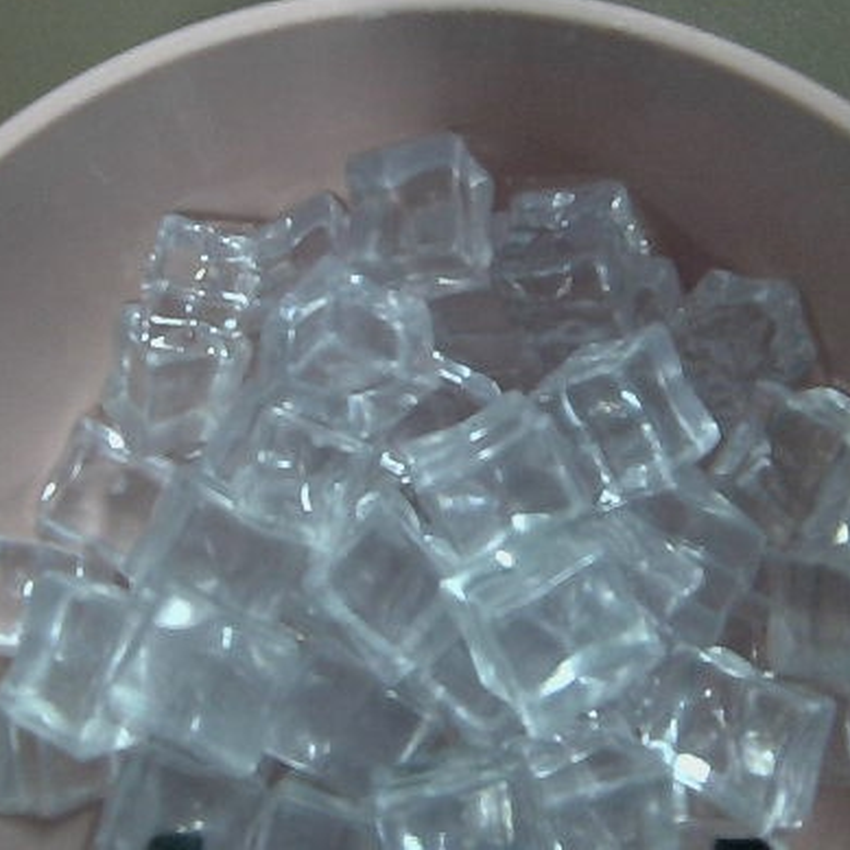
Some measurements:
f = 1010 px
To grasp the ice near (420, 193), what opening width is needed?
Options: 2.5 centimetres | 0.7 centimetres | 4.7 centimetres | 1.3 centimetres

2.5 centimetres

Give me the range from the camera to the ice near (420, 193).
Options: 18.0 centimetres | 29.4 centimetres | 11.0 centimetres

18.0 centimetres

